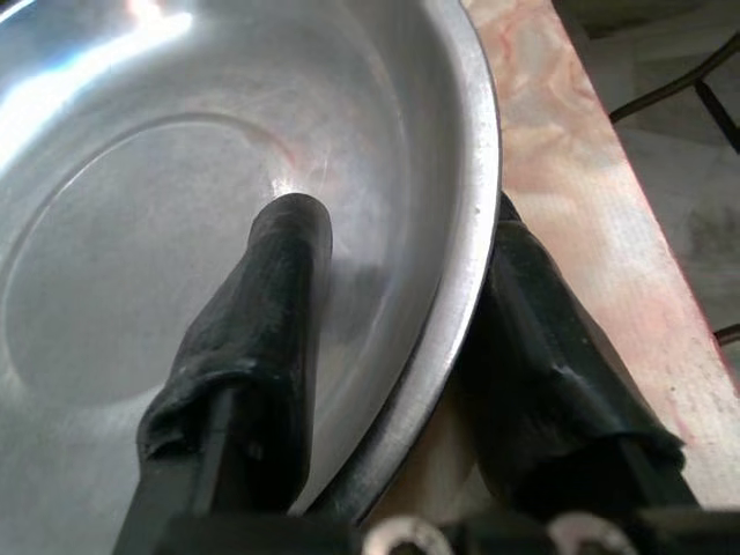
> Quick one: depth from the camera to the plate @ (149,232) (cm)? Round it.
13 cm
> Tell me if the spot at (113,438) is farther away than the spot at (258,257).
Yes
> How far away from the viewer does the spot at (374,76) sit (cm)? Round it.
11 cm
